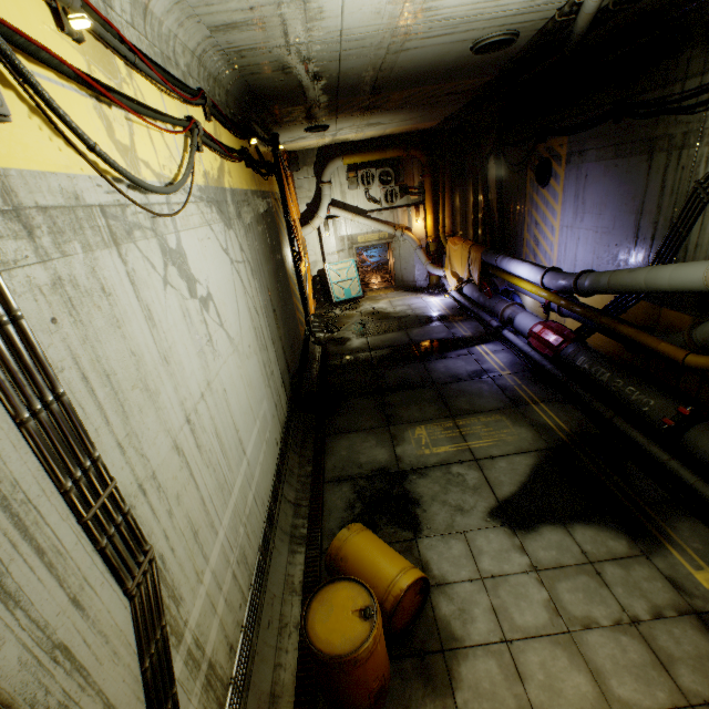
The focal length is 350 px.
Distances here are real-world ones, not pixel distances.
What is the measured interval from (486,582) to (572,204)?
971 cm

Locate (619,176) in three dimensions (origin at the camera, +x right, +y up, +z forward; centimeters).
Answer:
(599, 402, 801)

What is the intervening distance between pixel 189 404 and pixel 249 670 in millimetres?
3027

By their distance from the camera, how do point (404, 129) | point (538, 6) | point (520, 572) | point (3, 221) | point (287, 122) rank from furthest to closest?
point (404, 129) > point (287, 122) > point (538, 6) > point (520, 572) > point (3, 221)

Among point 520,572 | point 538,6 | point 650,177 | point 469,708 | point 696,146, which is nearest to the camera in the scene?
point 469,708

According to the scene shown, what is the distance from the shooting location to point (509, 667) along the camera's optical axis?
13.0ft

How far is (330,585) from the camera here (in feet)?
12.7

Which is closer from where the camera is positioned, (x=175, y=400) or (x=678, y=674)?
(x=175, y=400)

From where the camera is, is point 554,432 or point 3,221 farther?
point 554,432

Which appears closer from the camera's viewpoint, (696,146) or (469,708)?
(469,708)

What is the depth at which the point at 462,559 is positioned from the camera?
5133 mm

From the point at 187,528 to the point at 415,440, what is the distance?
5388 millimetres

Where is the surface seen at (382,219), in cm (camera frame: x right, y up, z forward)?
(139, 663, 1745)

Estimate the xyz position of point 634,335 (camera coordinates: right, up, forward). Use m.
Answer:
(5.46, 0.38, 6.91)

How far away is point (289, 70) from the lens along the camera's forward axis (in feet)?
20.9

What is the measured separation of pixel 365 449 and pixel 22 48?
7.11 m

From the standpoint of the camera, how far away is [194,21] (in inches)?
168

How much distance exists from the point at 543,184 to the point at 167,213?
36.6ft

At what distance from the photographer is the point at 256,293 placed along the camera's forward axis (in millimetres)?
6586

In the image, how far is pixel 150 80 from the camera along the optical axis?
11.6 feet

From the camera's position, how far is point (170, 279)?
3.42m

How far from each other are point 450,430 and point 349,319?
882 cm

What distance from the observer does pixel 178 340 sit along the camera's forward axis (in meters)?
3.41
